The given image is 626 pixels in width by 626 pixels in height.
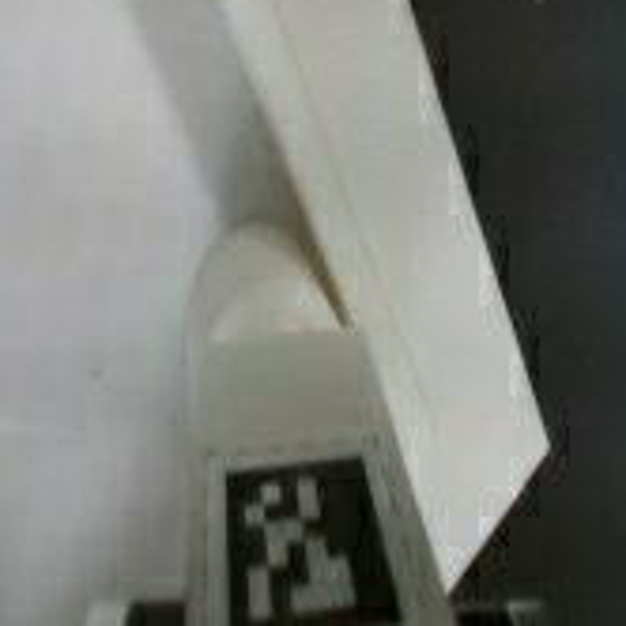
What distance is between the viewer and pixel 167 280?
0.139 metres

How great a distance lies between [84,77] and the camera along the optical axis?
127 mm

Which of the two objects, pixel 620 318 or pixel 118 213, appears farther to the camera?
pixel 620 318

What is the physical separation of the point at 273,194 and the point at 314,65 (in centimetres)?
3.2

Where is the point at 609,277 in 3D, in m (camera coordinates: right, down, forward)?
(0.082, -0.006, 0.173)

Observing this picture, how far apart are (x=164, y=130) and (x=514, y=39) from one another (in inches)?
3.44

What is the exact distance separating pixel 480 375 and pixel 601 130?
61mm

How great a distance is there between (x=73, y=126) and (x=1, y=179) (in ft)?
0.055

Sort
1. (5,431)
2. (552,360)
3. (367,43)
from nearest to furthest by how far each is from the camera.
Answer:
(367,43), (5,431), (552,360)

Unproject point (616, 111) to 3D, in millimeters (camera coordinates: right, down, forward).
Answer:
(80, -30, 164)

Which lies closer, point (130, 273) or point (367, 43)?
point (367, 43)

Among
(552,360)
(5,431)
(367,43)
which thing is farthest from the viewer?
(552,360)

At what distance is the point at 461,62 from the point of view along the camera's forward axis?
5.93 inches

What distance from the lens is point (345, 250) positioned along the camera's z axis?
0.120 m

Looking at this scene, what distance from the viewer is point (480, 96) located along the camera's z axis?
0.154 m

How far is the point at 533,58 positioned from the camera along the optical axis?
15.6cm

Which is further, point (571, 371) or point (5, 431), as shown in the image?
point (571, 371)

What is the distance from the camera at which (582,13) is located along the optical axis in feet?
0.515

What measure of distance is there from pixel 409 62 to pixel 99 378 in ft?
0.265

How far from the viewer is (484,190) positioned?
0.158m

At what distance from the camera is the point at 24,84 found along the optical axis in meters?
0.124

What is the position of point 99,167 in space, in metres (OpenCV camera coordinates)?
(-0.048, -0.018, 0.131)

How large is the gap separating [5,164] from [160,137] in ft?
0.109
